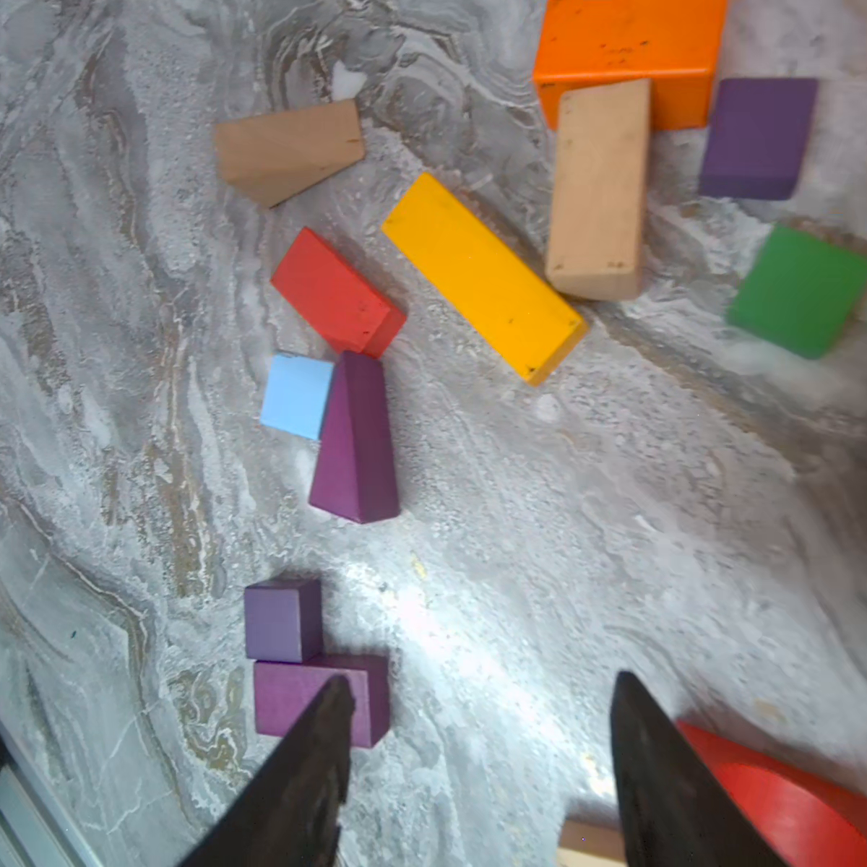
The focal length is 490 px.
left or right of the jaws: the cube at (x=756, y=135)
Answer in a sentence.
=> To center on the cube at (x=756, y=135), the arm must translate right.
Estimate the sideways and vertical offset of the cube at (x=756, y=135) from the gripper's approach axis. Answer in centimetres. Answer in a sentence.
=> In the gripper's frame, pointing the fingers straight at the cube at (x=756, y=135) calls for a shift of 9.0cm right and 9.6cm up.
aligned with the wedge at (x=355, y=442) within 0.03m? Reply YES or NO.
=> NO
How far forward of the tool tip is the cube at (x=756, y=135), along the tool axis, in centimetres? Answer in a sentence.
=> The axial distance from the jaws to the cube at (x=756, y=135) is 11.8cm.
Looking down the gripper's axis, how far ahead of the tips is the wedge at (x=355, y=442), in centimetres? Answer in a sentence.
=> To be level with the wedge at (x=355, y=442), the gripper must still advance 10.0cm.
